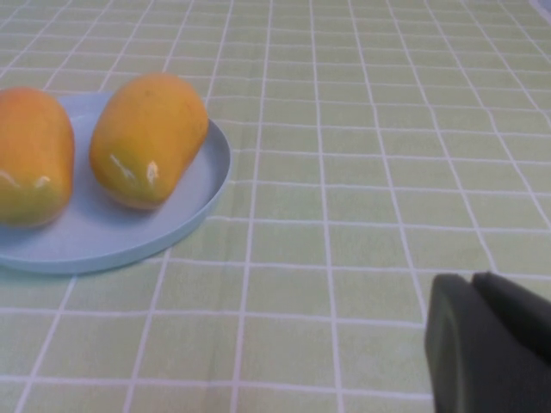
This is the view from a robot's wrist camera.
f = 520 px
* **farther one between the point at [300, 23] and the point at [312, 360]:** The point at [300, 23]
* **distance between the point at [300, 23] and the point at [486, 168]:** 295 millimeters
* **d(the point at [151, 177], the point at [81, 376]):** 117 millimeters
* **viewer distance to the point at [81, 376]:** 256 millimeters
* **farther of the point at [151, 177] and the point at [258, 37]:** The point at [258, 37]
* **the point at [424, 267] z distance from camera:** 319 millimeters
